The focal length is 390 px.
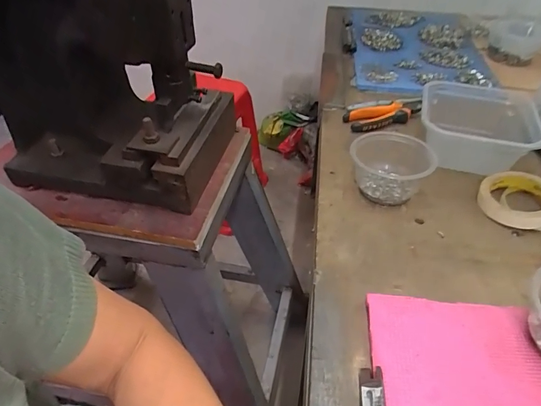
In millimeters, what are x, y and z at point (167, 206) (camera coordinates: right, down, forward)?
(-150, 5, 577)

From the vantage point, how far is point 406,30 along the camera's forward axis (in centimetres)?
100.9

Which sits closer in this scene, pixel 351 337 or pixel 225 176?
pixel 351 337

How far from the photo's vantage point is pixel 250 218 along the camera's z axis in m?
0.85

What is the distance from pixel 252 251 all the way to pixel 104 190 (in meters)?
0.41

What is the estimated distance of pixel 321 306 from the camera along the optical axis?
0.42m

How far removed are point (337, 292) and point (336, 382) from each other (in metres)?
0.10

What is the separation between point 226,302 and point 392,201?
317 millimetres

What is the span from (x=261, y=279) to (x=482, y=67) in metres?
0.77

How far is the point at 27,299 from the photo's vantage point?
244mm

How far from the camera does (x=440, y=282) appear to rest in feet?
1.45

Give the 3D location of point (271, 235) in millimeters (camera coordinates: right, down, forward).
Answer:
(4, 78, 931)

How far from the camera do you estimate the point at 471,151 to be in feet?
1.83

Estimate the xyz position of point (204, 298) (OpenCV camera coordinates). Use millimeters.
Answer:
(-104, 152, 623)

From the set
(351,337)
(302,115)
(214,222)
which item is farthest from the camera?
(302,115)

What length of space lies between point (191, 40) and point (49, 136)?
0.26 m

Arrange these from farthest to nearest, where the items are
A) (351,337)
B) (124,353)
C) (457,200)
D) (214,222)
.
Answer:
(214,222), (457,200), (351,337), (124,353)

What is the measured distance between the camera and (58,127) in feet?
1.95

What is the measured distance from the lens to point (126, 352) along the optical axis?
0.33 m

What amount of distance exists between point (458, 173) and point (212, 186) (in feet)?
1.27

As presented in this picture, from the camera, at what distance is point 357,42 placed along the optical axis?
929 millimetres

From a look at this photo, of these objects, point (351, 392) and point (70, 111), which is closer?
point (351, 392)

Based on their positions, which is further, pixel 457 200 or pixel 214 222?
pixel 214 222
